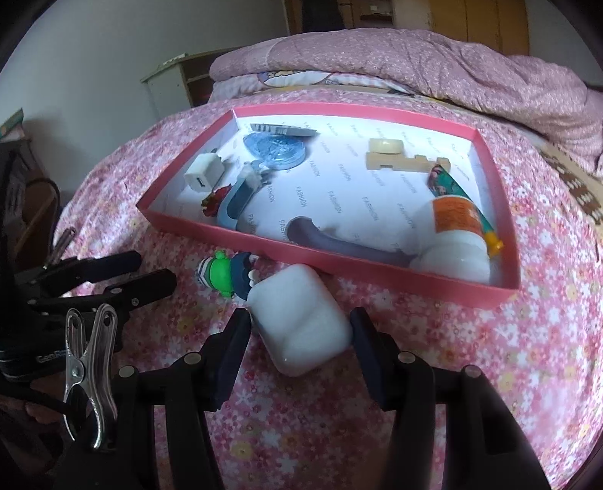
Measure the bottle near (453, 240) to the surface at (230, 80), straight line. I need it in cm. Leave out the unit.
=> 93.4
Please report the distance between the lens and the white case near (301, 321). I need it in cm. Leave out the unit.
=> 10.7
From where this photo was taken, how far away is the tray near (377, 271), in cm? Leave out the unit.
=> 11.2
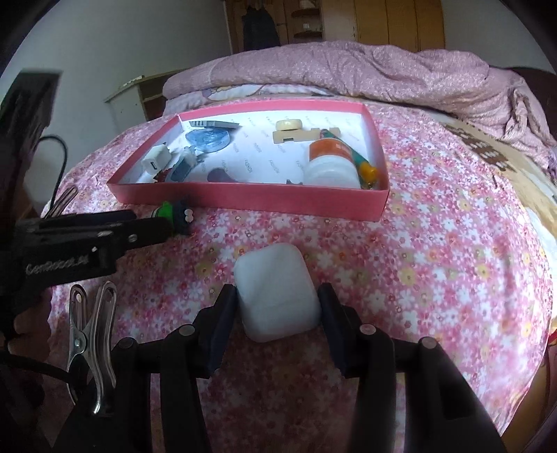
Measure the white rounded case near (275, 289) to the toy near (174, 211), straight line. I need it in cm. Leave out the unit.
=> 10.8
Please report the distance between the lens and the toy near (174, 211). I need it in cm. Leave out the unit.
=> 16.0
From where this photo was taken, how far away is the white rounded case near (275, 289), in cm? Leave out the unit.
=> 11.1
